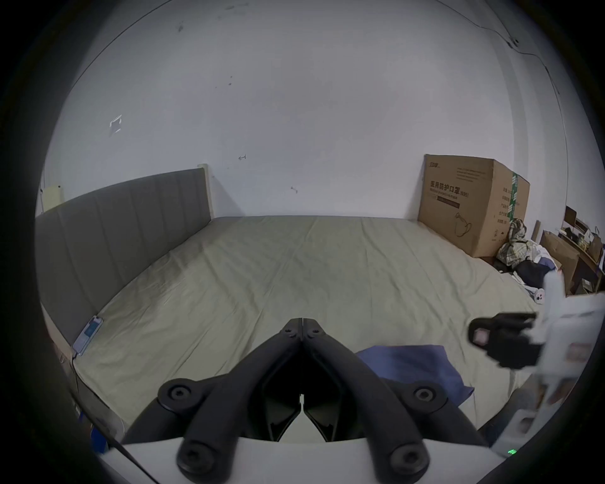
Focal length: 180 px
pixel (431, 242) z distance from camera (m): 0.77
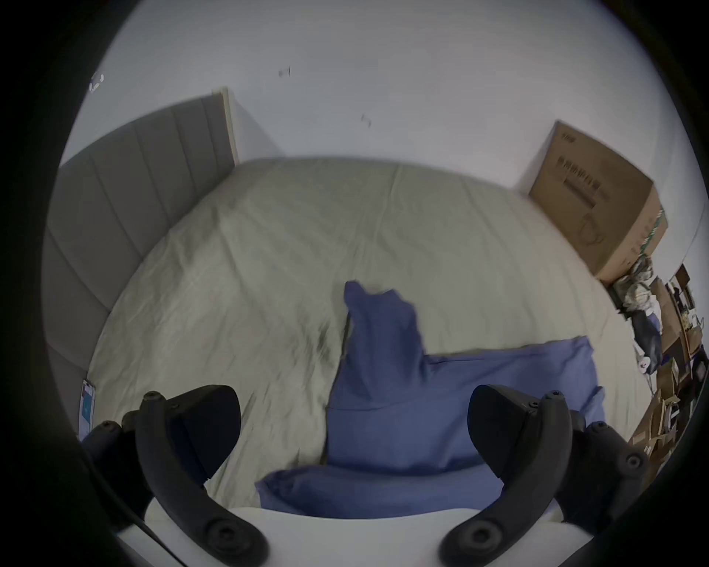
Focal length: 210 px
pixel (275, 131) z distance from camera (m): 0.69
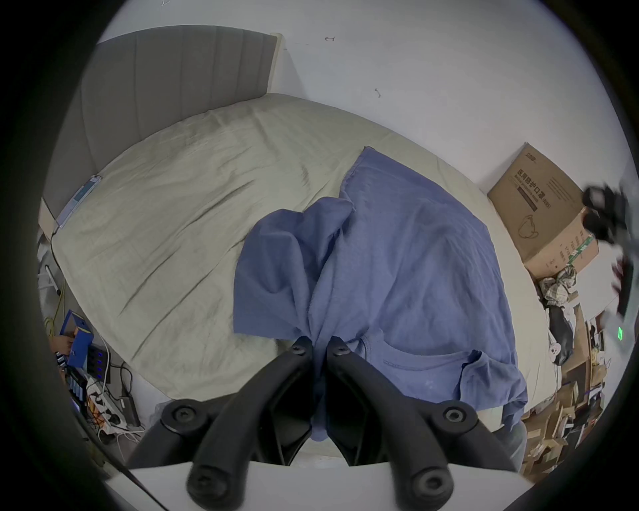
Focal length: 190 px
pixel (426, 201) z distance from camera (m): 0.39
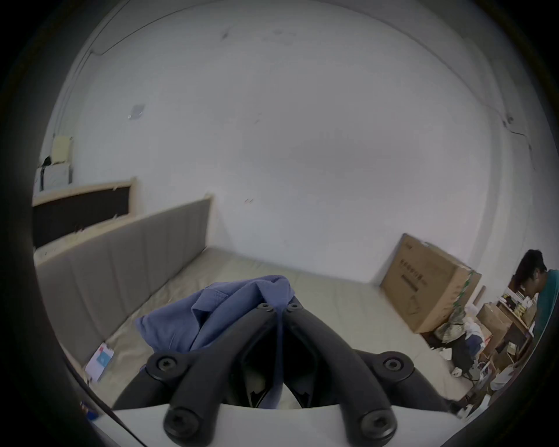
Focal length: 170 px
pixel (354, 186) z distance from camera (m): 1.05
